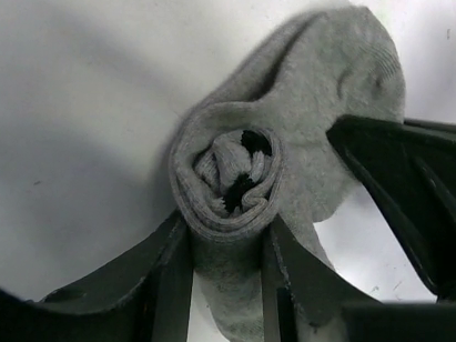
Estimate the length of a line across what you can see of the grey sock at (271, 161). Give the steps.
Actual span ≈ 12.3 cm
Edge pixels: (205, 293), (350, 7)
Span in pixels = √((350 − 205)² + (293 − 7)²) = 321 px
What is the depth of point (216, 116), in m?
0.146
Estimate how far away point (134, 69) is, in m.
0.129
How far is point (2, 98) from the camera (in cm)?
10.9
